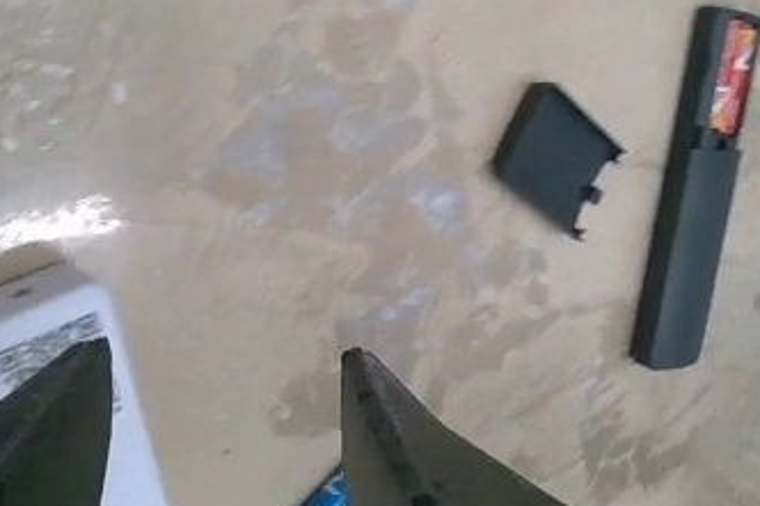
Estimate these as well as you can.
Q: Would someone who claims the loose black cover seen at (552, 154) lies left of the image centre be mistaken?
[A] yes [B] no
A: A
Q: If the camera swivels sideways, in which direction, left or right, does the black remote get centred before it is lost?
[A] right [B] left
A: A
